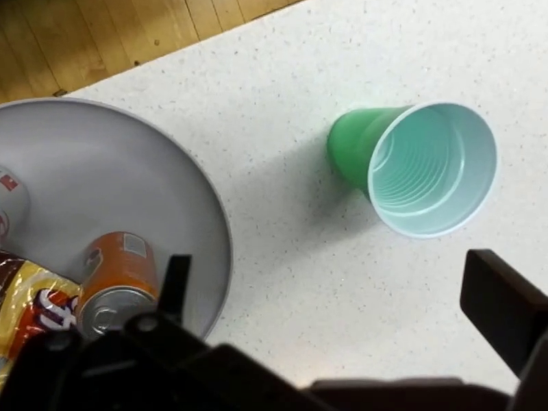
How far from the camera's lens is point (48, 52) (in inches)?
43.76

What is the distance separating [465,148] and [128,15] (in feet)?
3.247

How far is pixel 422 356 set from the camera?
0.524 metres

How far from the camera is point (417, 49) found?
428 mm

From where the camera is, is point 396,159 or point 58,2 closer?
point 396,159

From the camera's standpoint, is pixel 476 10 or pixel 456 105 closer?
pixel 456 105

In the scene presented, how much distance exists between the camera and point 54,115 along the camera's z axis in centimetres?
35.6

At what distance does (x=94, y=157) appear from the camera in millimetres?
380

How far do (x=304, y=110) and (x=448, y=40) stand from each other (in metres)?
0.135

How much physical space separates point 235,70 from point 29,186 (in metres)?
0.184

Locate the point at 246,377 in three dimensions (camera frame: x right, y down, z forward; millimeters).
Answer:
(-5, 30, 87)

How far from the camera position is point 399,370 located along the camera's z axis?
1.710 ft

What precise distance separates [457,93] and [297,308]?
0.778 feet

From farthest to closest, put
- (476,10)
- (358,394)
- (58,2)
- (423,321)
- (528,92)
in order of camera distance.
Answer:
(58,2)
(423,321)
(528,92)
(476,10)
(358,394)

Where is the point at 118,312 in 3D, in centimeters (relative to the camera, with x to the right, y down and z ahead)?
(-9.7, 6.6, 30.4)

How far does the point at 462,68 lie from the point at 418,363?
0.955ft

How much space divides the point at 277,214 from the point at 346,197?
2.55 inches

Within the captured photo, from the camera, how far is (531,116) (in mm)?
475

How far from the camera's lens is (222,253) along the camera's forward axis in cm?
42.3

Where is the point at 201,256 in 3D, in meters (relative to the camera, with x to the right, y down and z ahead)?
(-0.062, 0.044, 0.422)

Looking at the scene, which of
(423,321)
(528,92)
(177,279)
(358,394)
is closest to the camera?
(358,394)

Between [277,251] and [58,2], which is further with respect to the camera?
[58,2]

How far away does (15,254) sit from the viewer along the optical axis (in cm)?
38.3
